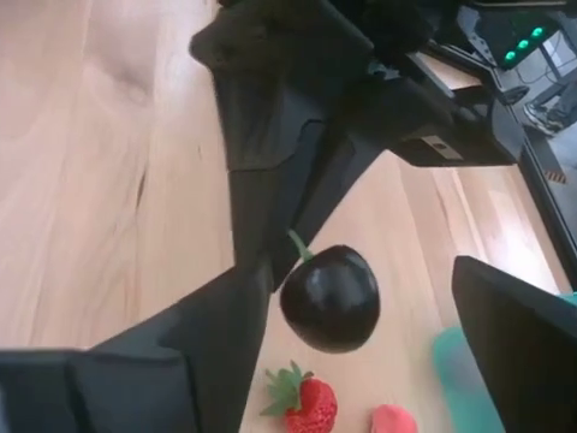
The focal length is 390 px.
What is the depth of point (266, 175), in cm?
12.0
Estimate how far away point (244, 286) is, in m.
0.090
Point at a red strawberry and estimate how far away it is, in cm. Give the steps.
Location: (301, 392)
Endpoints: (271, 395), (336, 400)
Size in the image = sqrt((336 - 271)^2 + (400 - 395)^2) = 65 px
Real size: about 3.9 cm
Distance from the camera = focal length * real size / size in the image = 390 * 3.9 / 65 = 23.4 cm
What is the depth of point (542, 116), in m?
3.212
